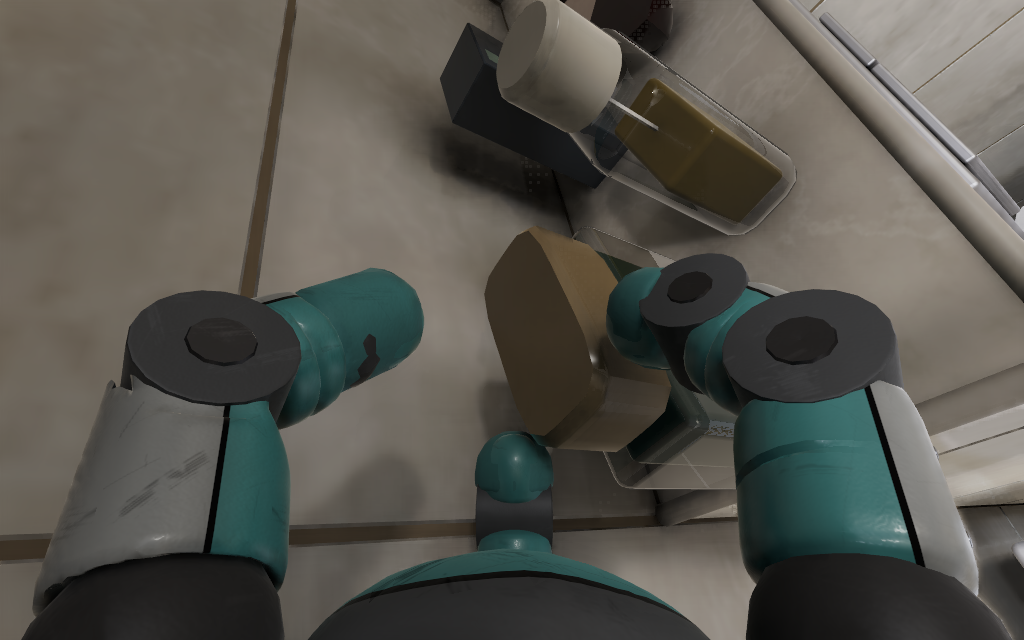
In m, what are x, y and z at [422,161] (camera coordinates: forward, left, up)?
(0.280, 0.051, 0.090)

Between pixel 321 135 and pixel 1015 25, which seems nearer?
pixel 321 135

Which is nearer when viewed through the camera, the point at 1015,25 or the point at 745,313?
the point at 745,313

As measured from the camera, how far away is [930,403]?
0.157m

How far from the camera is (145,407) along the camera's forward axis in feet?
0.206

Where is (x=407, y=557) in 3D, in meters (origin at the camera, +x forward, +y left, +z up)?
(0.158, 0.033, -0.076)

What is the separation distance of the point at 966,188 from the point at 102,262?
0.278m

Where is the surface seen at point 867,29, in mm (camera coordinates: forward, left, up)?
(591, -426, 348)

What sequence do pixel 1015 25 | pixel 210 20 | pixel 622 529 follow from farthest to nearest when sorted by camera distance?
pixel 1015 25 → pixel 210 20 → pixel 622 529

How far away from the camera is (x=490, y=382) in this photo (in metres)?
0.218

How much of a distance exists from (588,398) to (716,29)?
0.240 meters

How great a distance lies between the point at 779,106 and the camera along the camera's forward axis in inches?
8.74

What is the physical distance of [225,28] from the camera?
0.807 ft

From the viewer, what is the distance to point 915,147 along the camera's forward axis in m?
0.174

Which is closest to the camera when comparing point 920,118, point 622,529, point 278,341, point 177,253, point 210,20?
point 278,341

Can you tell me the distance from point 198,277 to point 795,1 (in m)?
0.431

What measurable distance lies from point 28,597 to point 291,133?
0.194 m

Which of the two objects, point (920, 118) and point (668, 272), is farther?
point (920, 118)

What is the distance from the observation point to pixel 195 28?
0.234 metres

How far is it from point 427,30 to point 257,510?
0.400 m

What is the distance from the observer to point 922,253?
0.168 meters

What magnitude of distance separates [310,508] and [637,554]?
0.453 feet

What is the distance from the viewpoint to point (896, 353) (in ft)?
0.220
